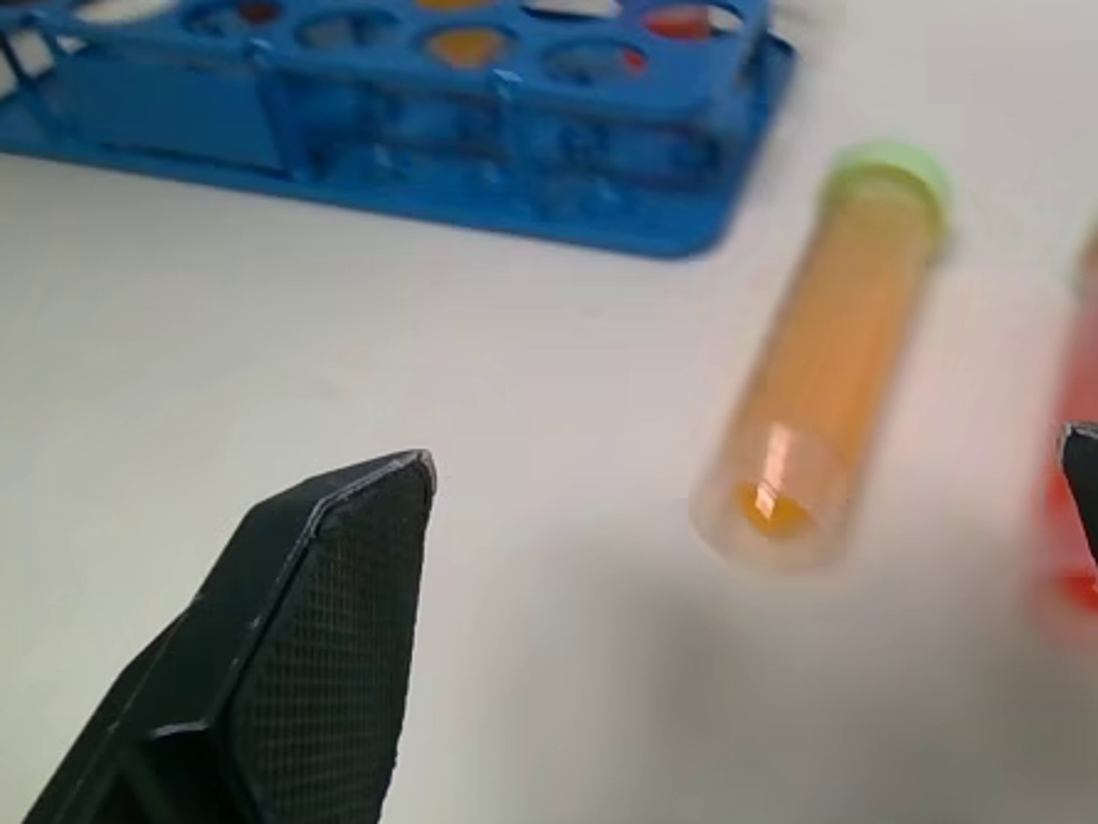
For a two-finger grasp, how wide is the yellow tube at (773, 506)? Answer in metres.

0.028

